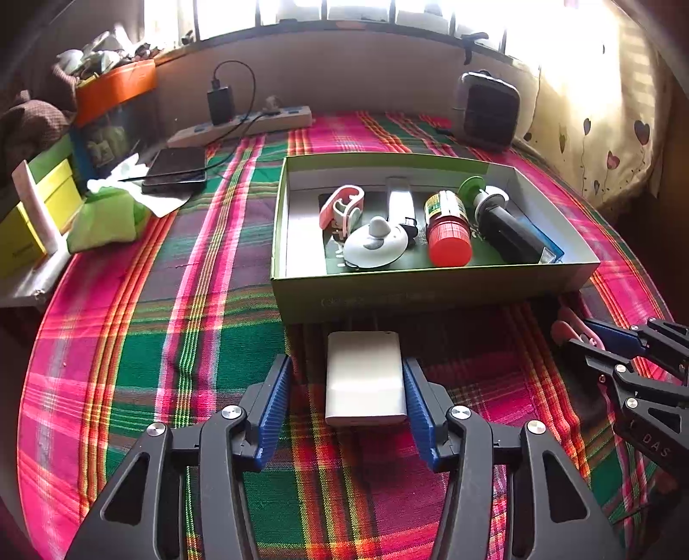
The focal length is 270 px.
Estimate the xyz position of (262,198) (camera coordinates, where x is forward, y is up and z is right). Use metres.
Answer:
(0.221, 0.085, -0.073)

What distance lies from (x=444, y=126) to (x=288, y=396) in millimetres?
549

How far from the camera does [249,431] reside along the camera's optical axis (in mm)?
71

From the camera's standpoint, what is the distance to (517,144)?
0.419m

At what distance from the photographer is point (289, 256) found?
172 mm

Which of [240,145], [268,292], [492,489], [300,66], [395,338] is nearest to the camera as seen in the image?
[492,489]

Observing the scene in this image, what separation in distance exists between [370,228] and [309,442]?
0.120 m

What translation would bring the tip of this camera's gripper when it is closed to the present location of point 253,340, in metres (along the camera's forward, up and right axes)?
(0.005, 0.009, -0.048)

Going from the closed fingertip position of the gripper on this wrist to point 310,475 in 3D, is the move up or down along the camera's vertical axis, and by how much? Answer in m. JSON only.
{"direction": "down", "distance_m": 0.044}

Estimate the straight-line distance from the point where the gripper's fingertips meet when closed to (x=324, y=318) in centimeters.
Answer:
2.5

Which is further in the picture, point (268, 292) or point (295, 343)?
point (268, 292)

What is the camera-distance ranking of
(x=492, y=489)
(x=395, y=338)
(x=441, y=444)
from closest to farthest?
1. (x=492, y=489)
2. (x=441, y=444)
3. (x=395, y=338)

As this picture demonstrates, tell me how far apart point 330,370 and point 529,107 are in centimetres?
73.7

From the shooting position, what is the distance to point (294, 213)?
0.670 ft

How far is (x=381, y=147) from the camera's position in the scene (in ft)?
1.024

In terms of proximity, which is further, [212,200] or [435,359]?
[212,200]

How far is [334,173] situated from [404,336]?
158 millimetres

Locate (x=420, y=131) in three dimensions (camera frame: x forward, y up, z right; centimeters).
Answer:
(39.3, 28.6, 13.6)

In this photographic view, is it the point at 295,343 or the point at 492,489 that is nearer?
the point at 492,489

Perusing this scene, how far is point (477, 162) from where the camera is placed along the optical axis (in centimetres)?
22.1

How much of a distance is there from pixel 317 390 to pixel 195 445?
0.217 ft

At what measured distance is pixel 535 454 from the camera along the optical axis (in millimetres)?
51

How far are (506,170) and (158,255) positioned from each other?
35.0 centimetres

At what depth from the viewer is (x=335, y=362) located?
110 millimetres

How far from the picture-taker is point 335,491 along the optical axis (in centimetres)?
9.0

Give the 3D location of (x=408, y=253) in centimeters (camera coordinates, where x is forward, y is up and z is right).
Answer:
(17.7, 2.7, 4.4)

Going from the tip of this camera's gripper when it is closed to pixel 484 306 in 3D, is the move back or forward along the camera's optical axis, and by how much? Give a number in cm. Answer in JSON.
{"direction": "forward", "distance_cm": 2.1}
